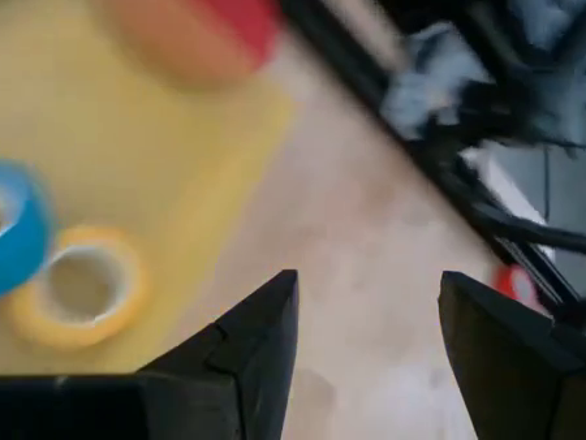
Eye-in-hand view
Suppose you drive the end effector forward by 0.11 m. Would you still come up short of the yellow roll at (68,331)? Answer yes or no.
No.
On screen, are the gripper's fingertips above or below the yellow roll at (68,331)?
In the photo, the gripper's fingertips are above the yellow roll at (68,331).
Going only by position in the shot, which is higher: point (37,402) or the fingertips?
In the shot, the fingertips appear higher than point (37,402).
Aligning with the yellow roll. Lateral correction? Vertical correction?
I'd say 0.132 m to the left and 0.065 m down.
